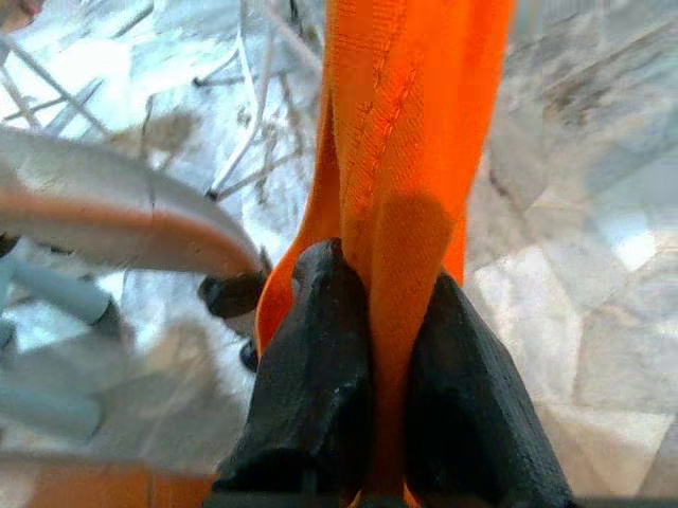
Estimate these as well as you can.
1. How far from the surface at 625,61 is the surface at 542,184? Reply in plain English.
44.7 centimeters or so.
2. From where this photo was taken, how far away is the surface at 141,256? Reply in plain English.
The depth is 42.0 centimeters.
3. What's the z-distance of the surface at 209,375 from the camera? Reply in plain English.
Somewhere near 88.4 centimeters.
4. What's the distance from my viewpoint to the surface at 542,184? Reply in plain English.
93.5 centimeters or so.
